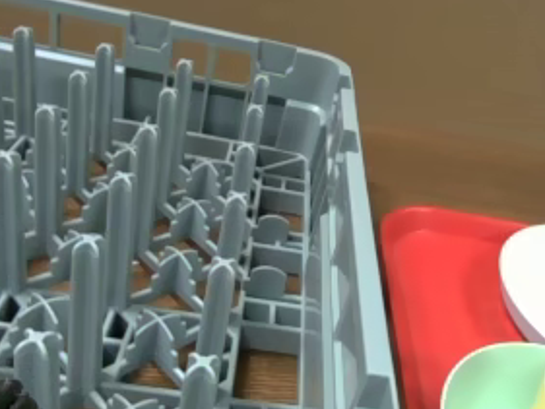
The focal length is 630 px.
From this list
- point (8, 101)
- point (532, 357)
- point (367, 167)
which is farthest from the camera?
point (367, 167)

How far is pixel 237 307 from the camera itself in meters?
0.344

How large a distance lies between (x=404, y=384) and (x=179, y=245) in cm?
16.3

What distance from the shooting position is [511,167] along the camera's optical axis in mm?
603

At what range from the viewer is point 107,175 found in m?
0.428

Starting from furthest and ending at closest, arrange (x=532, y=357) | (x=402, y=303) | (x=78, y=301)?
(x=402, y=303) → (x=532, y=357) → (x=78, y=301)

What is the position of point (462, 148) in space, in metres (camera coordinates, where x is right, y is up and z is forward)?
(0.194, 0.057, 0.622)

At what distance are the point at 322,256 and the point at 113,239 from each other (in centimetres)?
10.5

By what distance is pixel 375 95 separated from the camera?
623 mm

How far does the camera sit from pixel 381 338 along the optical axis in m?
0.220

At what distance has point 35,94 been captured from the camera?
45.4 centimetres

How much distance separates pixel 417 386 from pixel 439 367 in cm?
2.5

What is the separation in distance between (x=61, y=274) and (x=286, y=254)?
0.129 meters

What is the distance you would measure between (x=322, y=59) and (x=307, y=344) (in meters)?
0.230

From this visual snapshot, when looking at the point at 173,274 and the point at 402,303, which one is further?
the point at 402,303

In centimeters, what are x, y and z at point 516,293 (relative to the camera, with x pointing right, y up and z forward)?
(16.4, -6.0, 40.7)

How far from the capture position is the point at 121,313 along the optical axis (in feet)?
1.074

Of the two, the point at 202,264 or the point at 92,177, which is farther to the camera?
the point at 92,177

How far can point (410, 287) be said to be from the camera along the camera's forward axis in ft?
1.347

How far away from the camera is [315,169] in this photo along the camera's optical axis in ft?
1.538

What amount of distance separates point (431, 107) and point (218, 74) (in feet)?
0.822

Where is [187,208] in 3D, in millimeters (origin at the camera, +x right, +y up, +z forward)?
(-50, -2, 387)

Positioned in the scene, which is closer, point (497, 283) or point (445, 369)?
point (445, 369)
